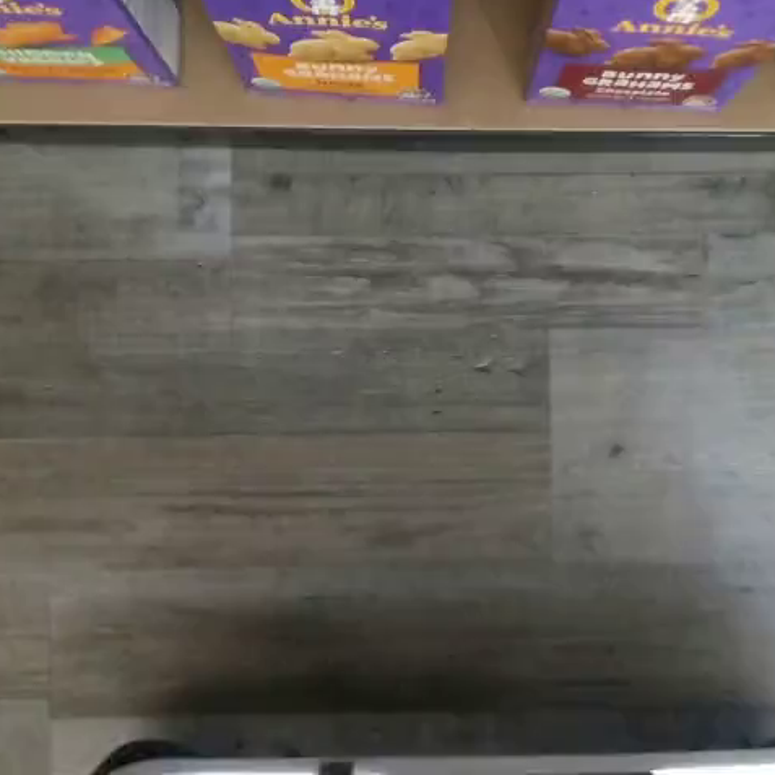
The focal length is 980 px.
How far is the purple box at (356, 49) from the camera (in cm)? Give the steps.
True size ≈ 13.5 cm
Edge pixels: (229, 49), (445, 49)
Size in pixels = 445 − 229 = 216 px
Depth = focal length × true size / size in pixels = 980 × 13.5 / 216 = 61.2 cm
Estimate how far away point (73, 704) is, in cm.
75.2
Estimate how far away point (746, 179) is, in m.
0.78
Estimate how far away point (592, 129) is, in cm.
70.7
